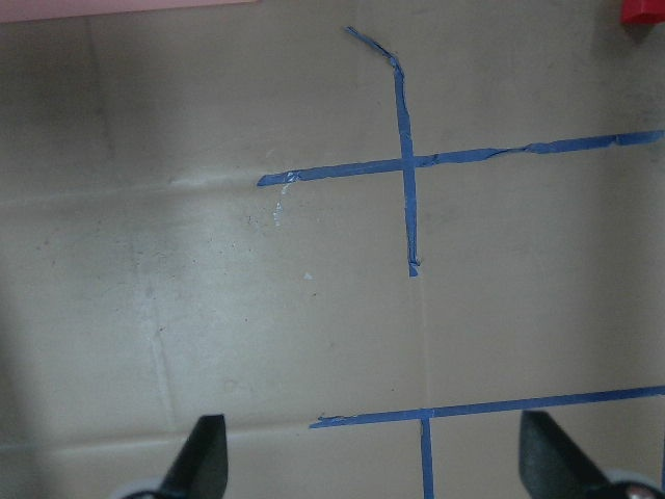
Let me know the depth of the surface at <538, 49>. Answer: 0.396 meters.
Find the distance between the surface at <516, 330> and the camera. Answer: 0.449 meters.
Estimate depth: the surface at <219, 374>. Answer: 0.460 meters.
